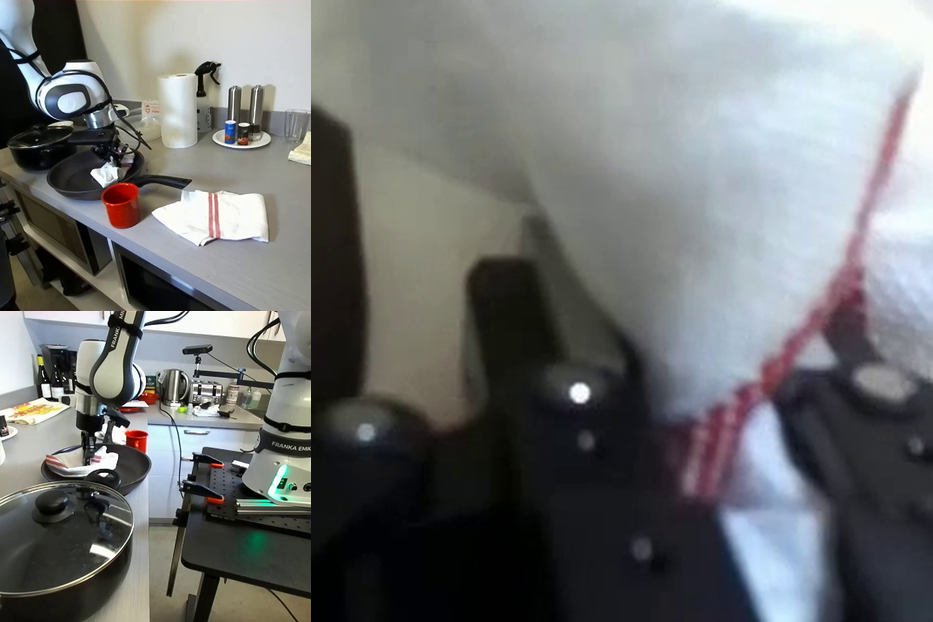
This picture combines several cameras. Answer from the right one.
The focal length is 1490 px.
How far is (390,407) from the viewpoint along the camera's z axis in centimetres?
12.1

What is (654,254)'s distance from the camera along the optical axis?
13.9cm

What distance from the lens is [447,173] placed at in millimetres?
155

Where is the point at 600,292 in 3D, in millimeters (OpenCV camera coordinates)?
(-2, -2, 146)

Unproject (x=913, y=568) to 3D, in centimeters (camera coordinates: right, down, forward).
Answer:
(2.0, 1.8, 11.2)

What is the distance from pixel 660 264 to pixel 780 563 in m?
0.029

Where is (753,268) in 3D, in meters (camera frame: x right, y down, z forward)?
(0.011, -0.004, 0.136)

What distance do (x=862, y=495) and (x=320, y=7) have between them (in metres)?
0.068

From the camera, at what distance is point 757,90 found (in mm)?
132

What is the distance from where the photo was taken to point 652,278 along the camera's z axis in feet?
0.459

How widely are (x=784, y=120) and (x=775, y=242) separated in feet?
0.036

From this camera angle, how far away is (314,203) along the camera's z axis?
0.189 metres

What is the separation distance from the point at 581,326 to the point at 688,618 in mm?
55

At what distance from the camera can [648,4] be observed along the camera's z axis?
13.0 centimetres

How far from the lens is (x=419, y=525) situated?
0.116 meters

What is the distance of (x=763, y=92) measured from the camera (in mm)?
132
